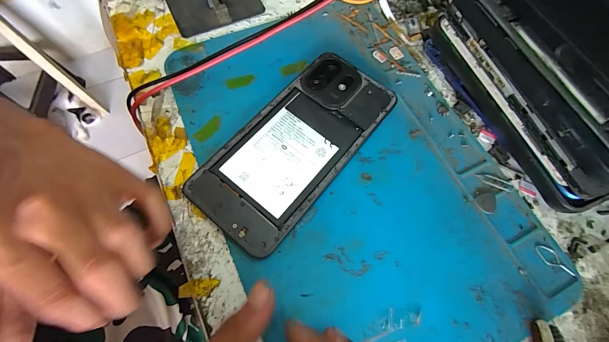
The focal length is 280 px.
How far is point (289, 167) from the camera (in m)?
0.202
